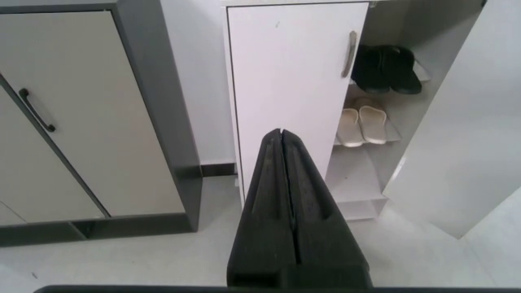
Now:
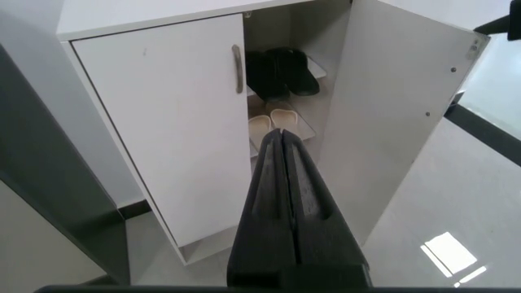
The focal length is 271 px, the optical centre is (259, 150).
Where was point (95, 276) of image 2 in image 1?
[178, 211]
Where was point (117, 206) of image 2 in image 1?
[200, 162]
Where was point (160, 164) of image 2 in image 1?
[258, 127]
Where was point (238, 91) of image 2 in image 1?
[343, 75]
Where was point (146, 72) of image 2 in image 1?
[275, 42]
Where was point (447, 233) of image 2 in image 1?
out of view
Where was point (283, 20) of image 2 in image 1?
[393, 20]
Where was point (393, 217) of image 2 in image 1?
[463, 245]
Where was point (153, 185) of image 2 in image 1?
[246, 144]
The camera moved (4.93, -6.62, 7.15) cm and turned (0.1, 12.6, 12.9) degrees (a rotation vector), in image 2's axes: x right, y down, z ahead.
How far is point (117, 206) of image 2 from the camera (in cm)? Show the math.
In image 1: (200, 162)
Lens distortion: small
With the camera's turn undone = (200, 162) rotated by (-0.1, -12.6, -12.9) degrees = (139, 184)
Disparity in x = 139 - 117 = 22 px
Pixels from centre = 139 - 259 = -120 px
Depth = (focal length * move right - pixels from centre * move ahead) / disparity = (271 * 4.93 - (-120) * 7.15) / 22 = (1336.03 - (-858)) / 22 = 2194.03 / 22 = 99.7 cm
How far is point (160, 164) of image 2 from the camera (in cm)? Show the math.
In image 1: (258, 127)
Lens distortion: small
With the camera's turn undone = (258, 127) rotated by (-0.1, -12.6, -12.9) degrees = (193, 135)
Disparity in x = 193 - 160 = 33 px
Pixels from centre = 193 - 259 = -66 px
Depth = (focal length * move right - pixels from centre * move ahead) / disparity = (271 * 4.93 - (-66) * 7.15) / 33 = (1336.03 - (-471.9)) / 33 = 1807.93 / 33 = 54.8 cm
